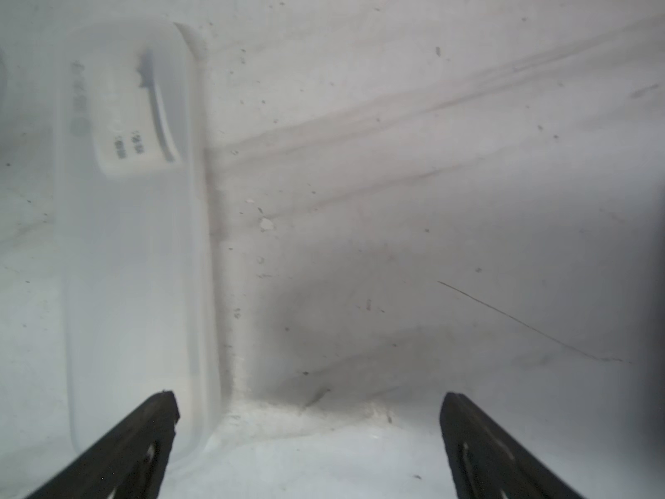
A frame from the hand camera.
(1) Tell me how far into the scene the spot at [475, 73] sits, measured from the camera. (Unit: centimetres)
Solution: 15.7cm
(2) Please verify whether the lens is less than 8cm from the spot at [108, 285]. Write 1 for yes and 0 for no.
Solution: 0
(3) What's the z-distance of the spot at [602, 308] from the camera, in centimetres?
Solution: 15.1cm
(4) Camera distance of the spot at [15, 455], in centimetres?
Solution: 13.6cm
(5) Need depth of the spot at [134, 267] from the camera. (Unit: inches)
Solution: 5.7in
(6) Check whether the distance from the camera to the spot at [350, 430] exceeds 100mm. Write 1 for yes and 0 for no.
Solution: 1
